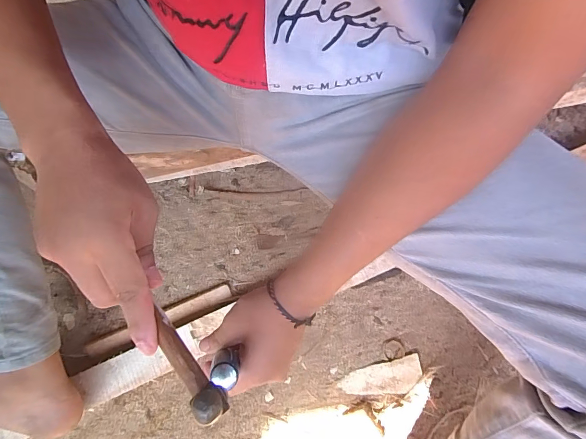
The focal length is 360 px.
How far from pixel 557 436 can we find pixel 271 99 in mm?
335

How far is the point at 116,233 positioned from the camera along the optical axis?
212mm

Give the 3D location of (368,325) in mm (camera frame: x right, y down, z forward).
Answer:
(114, 162, 564)

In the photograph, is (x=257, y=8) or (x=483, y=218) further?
(x=483, y=218)

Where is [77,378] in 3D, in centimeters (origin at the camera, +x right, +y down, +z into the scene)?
(-30.1, 22.1, 48.0)

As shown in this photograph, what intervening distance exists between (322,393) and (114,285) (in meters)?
0.423

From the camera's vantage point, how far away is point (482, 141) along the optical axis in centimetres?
22.4

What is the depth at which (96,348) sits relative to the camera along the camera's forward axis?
523mm

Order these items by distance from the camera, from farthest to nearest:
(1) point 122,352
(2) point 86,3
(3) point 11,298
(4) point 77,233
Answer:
(1) point 122,352, (3) point 11,298, (2) point 86,3, (4) point 77,233

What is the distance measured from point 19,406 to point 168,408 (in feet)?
0.635

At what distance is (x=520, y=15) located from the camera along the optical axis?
0.184 meters

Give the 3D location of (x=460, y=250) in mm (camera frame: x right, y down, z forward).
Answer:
(124, 23, 278)

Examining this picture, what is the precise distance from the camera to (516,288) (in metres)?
0.258

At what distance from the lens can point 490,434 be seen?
32.8 centimetres

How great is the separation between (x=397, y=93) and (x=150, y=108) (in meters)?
0.243

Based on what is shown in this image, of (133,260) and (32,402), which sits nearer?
(133,260)

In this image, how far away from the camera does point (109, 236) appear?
210mm

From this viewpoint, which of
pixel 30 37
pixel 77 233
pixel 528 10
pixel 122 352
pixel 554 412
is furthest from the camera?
pixel 122 352

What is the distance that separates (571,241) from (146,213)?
11.00 inches

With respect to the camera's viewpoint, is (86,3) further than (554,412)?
Yes

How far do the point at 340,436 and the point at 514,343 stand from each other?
0.366m

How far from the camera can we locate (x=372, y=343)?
0.557 metres

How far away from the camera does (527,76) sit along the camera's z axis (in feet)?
0.657
